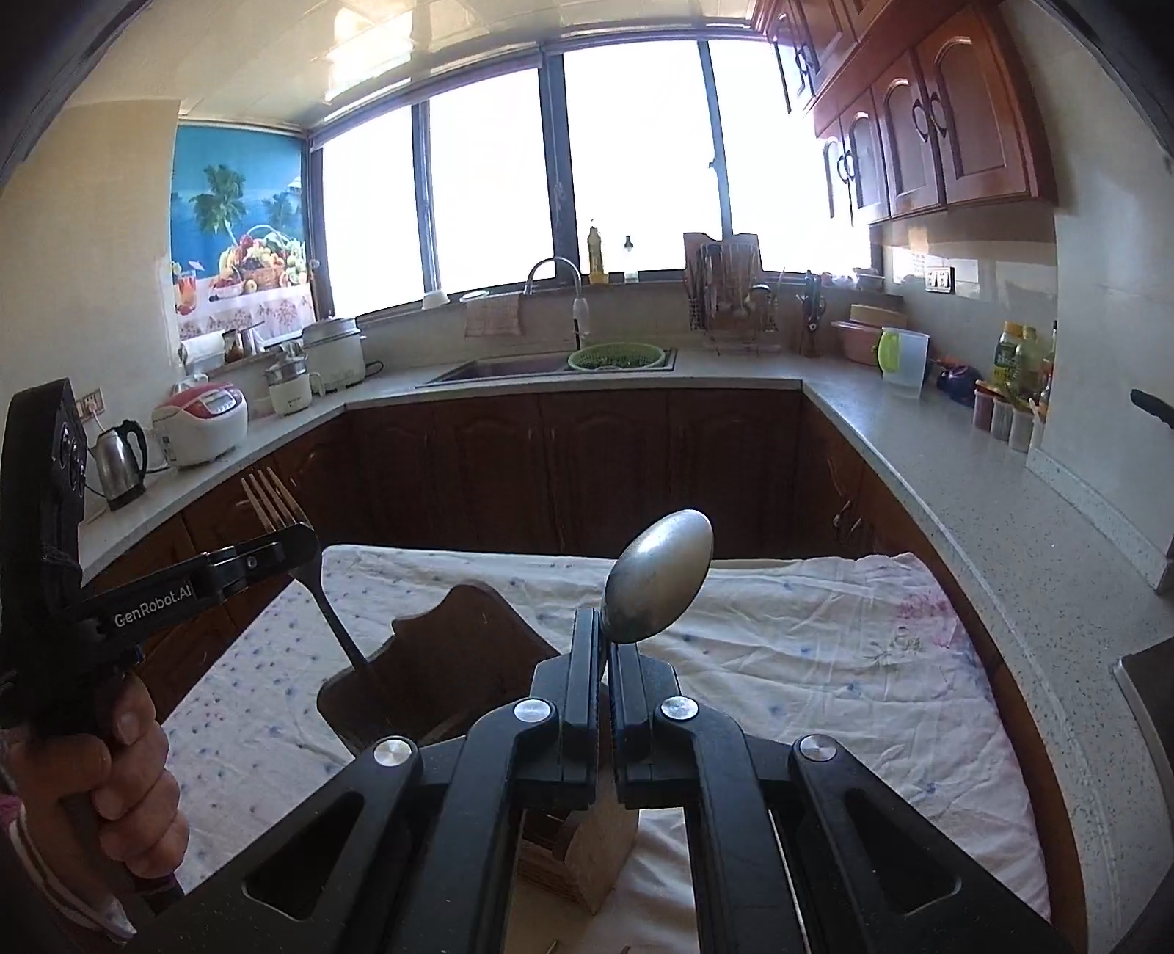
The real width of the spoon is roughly 20 millimetres.
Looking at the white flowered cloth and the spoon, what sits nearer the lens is the spoon.
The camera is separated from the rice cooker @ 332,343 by 1510 millimetres.
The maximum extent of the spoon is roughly 38 millimetres.
